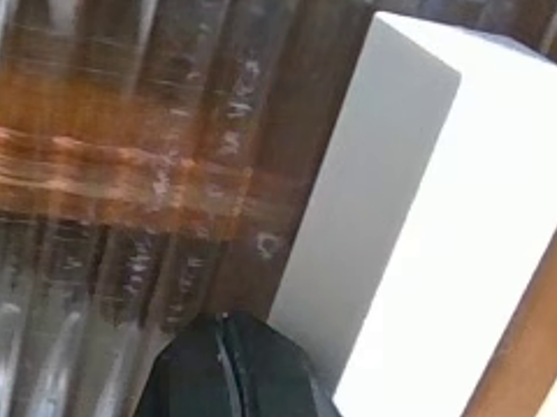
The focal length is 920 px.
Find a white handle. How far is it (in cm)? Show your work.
Position in the image: (439, 260)
Edge pixels: (309, 199), (517, 303)
Apparent size = sqrt((517 - 309)^2 + (303 - 199)^2) = 233 px
Physical size ≈ 2.3 cm
Distance from the camera = focal length * physical size / apparent size = 920 * 2.3 / 233 = 9.1 cm
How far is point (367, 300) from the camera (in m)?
0.088
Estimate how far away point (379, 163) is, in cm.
8.6
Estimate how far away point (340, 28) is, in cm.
9.1
